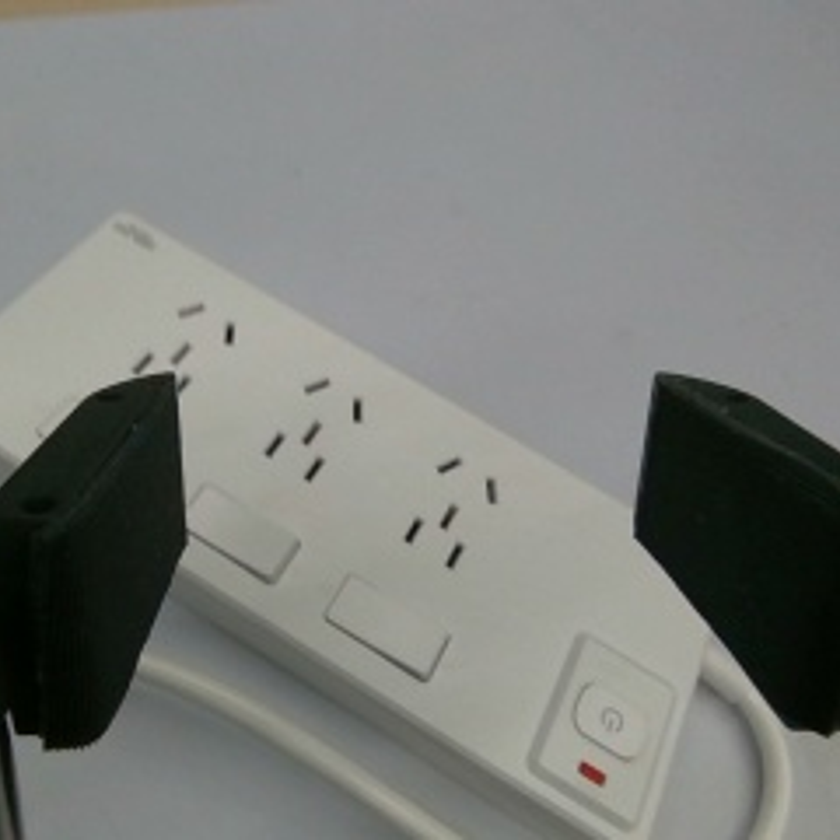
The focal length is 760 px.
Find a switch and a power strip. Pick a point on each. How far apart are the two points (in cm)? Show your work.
Switch: at (372, 617), depth ≈ 18.9 cm
Power strip: at (418, 565), depth ≈ 20.0 cm
Difference in the image plane ≈ 1.6 cm
Depth difference = 20.0 - 18.9 = 1.1 cm
Distance = √(difference in the image plane² + depth difference²) = √(1.6² + 1.1²) = 1.9 cm
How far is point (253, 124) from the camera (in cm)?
31.1
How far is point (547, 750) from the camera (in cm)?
18.0
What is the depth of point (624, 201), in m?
0.332
